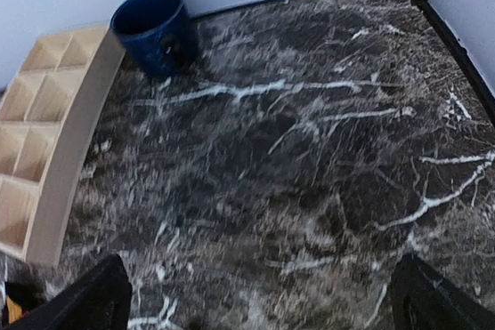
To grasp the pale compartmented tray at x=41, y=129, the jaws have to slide left.
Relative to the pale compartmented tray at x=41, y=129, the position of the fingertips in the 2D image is lower.
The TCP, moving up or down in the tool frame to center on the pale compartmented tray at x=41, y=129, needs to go 4 centimeters down.
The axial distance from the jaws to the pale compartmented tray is 22 centimeters.
